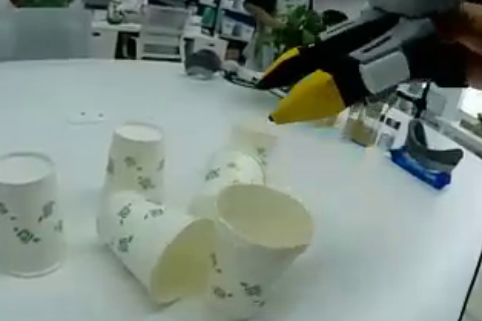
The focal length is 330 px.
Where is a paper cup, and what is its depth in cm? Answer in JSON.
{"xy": [264, 226], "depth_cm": 24.8}
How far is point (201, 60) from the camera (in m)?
0.99
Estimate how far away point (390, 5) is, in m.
0.18
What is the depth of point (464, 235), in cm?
45.5
